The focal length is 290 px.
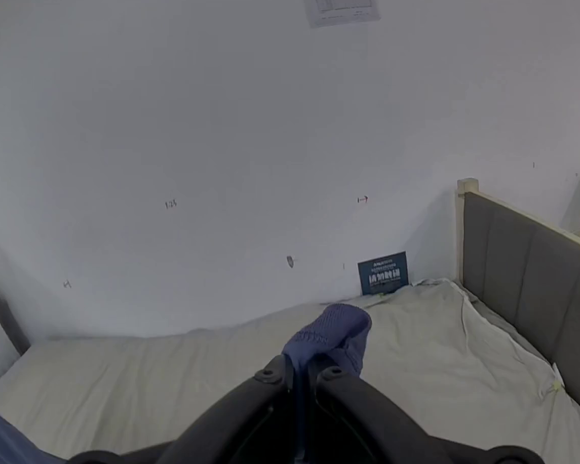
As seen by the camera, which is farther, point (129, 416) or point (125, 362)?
point (125, 362)

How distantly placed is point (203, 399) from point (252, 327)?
33.1 cm

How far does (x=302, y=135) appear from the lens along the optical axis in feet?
2.714

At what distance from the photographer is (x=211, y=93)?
2.567ft

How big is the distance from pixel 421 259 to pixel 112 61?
126.9cm

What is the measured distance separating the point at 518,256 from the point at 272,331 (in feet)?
2.459

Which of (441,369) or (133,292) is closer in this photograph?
(441,369)

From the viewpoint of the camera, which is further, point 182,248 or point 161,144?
point 182,248

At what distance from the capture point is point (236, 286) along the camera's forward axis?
0.983 meters

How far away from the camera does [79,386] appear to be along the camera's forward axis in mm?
742

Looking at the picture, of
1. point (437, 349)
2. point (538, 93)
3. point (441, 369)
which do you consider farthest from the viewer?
point (538, 93)

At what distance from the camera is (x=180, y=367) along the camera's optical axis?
80.4cm

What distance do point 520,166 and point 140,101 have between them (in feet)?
4.464

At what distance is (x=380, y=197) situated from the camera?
0.887 meters

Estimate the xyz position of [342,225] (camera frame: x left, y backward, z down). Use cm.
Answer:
(-17.0, -91.8, -2.2)

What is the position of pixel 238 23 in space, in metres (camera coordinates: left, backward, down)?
(0.162, -0.709, -0.625)

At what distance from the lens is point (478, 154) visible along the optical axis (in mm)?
831

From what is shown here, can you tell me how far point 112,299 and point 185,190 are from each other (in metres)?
0.573

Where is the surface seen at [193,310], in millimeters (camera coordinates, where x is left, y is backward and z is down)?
(360, -1012, 293)

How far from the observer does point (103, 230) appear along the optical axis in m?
0.918

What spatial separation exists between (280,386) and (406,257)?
38.05 inches

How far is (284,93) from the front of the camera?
0.786 meters

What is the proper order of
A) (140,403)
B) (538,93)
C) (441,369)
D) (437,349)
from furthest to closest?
(538,93), (140,403), (437,349), (441,369)
